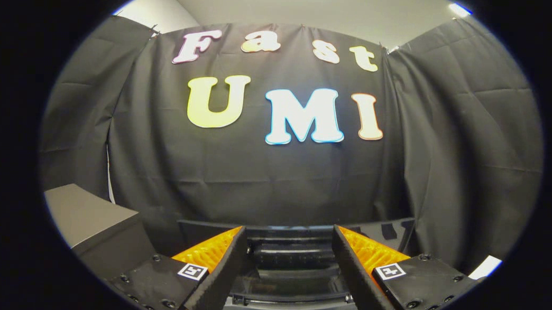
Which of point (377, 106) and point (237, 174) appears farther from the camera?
point (377, 106)

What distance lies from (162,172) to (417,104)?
1410mm

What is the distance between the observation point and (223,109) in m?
0.75

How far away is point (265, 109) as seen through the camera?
0.76 meters

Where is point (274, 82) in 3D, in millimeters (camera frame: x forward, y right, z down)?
(775, -14, -407)

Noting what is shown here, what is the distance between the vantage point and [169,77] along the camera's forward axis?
71.4 cm

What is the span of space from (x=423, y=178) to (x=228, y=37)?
140.8cm

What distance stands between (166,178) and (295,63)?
36.15 inches

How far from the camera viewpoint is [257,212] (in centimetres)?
70.4

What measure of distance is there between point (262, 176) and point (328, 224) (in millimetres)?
401

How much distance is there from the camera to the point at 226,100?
760 mm

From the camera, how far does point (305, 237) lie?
0.17 meters

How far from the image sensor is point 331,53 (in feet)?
2.72

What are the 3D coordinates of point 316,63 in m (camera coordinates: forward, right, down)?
(0.798, 0.204, -0.572)

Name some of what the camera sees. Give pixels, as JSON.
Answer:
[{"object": "washing machine", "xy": [289, 281]}]

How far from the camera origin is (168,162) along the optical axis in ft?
2.29
